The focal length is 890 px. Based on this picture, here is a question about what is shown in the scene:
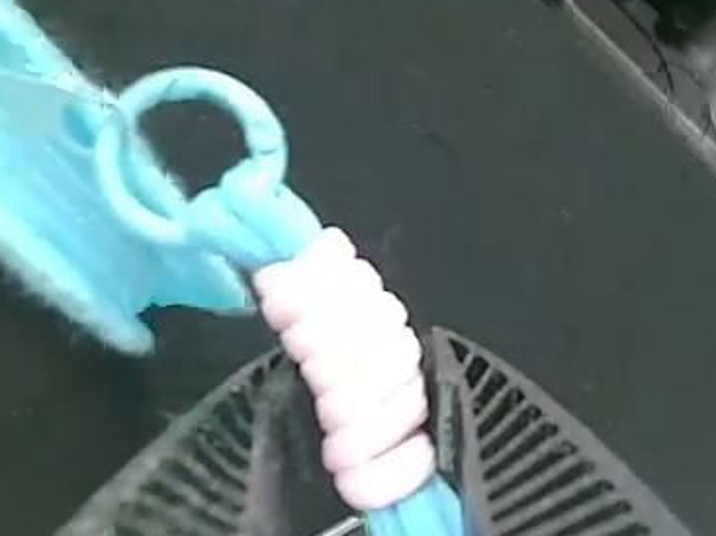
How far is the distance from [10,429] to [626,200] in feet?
0.984

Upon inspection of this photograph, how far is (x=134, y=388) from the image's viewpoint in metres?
0.323

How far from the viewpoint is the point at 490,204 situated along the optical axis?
16.24 inches

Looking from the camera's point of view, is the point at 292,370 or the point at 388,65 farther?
the point at 388,65

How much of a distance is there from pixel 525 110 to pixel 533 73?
2.7 cm

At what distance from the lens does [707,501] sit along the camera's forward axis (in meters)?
0.388

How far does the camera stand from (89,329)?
32.5 centimetres

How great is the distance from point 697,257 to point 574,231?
7.5 centimetres

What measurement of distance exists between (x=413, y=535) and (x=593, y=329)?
29.5 cm

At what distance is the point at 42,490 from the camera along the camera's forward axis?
0.300m

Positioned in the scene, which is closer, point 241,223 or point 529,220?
point 241,223

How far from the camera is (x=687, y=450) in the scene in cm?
39.6

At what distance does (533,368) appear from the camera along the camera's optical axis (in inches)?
15.12

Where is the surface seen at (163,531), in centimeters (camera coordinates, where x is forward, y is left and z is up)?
(9.3, 1.9, -2.6)

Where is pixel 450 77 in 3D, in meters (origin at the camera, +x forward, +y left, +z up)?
(0.437, -0.046, 0.096)

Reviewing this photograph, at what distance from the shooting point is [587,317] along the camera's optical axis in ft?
1.331

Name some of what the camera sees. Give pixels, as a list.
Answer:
- blue pull ring (184, 161)
- pink-wrapped zipper cord (347, 376)

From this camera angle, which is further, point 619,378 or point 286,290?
point 619,378
